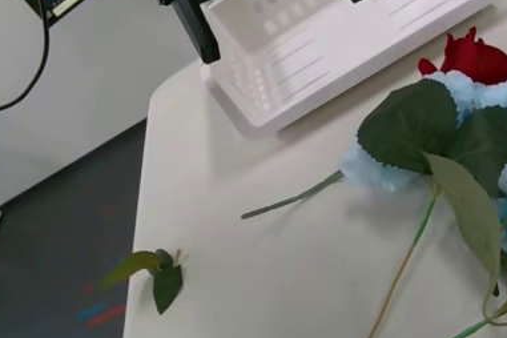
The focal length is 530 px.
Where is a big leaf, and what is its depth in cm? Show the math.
Pixel: (402, 128)
Edges: (383, 163), (442, 84)
Span in pixels = √((442 − 383)² + (163 − 84)²) = 99 px
True span ≈ 8.3 cm
Depth = focal length × true span / span in pixels = 530 × 8.3 / 99 = 44.4 cm
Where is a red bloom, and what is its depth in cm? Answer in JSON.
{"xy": [469, 55], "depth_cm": 48.5}
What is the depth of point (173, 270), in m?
0.591
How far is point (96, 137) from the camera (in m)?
2.929
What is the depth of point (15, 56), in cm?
255.3
